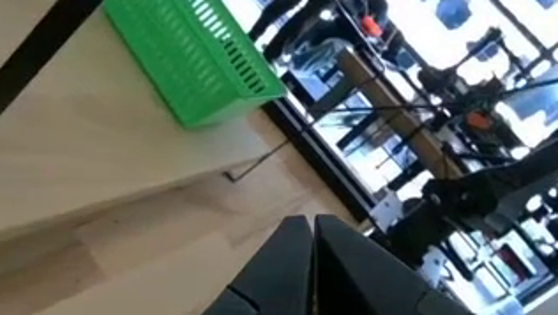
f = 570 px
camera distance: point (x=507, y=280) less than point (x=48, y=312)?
no
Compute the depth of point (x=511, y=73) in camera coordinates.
330 centimeters
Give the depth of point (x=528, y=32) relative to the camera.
328 centimeters
